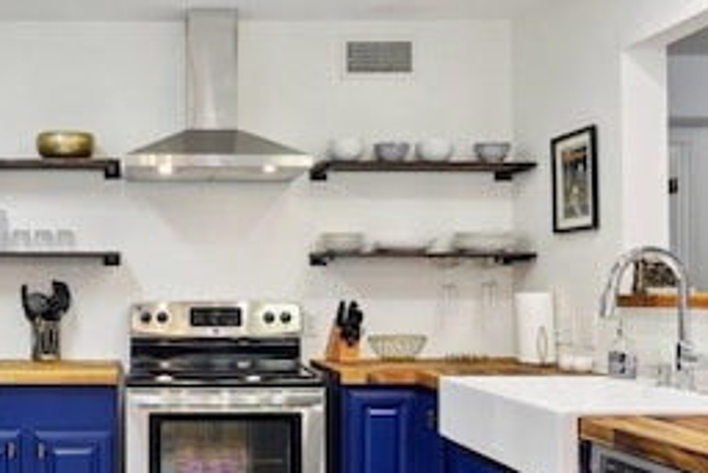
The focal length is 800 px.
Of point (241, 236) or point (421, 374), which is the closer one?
point (421, 374)

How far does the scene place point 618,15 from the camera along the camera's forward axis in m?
3.33

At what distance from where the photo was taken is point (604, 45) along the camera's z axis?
11.2 ft

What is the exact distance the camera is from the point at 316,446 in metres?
3.10

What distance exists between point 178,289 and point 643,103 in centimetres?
197

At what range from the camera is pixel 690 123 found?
195 inches

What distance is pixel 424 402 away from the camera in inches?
125

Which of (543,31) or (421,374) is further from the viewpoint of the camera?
(543,31)

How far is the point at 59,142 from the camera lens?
11.0ft

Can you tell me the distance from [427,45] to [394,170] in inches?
24.7

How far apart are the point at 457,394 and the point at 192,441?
3.41 feet

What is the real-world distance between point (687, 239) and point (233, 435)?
3.04 meters

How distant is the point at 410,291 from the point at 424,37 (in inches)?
47.0

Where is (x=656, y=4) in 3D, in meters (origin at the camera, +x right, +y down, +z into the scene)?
(0.95, -0.76, 3.11)

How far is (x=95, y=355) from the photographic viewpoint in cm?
354

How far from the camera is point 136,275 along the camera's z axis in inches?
142

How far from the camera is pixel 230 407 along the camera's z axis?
302 cm

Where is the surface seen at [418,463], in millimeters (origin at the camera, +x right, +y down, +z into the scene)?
(226, 880, 3193)

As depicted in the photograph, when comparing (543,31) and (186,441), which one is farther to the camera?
(543,31)

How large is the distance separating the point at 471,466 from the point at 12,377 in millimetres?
1672

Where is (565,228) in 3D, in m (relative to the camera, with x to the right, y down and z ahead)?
(0.81, -0.02, 3.62)
